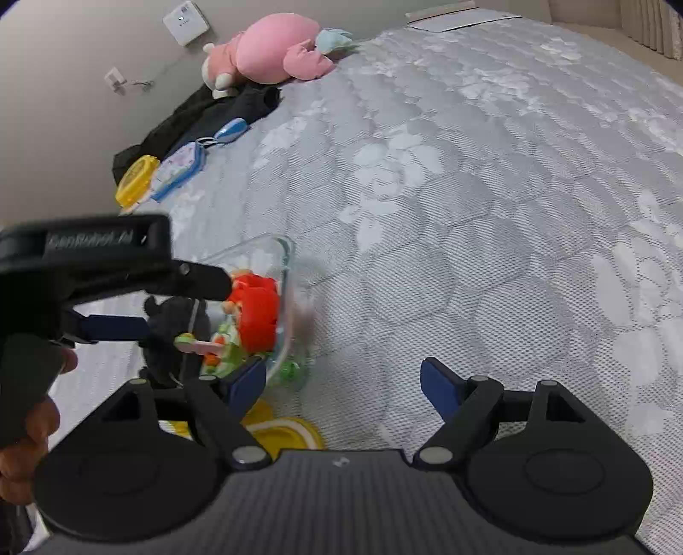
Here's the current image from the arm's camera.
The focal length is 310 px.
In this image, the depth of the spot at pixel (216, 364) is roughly 25 cm.
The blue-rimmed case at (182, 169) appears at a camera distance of 59 cm.
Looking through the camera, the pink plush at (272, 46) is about 66 cm away.
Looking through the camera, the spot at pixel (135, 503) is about 4 cm away.
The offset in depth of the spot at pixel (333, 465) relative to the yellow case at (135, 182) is -62 cm.
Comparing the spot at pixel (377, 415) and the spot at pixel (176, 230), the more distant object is the spot at pixel (176, 230).
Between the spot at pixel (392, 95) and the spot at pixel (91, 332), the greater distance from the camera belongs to the spot at pixel (392, 95).
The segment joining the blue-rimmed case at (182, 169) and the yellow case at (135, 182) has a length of 21 cm.
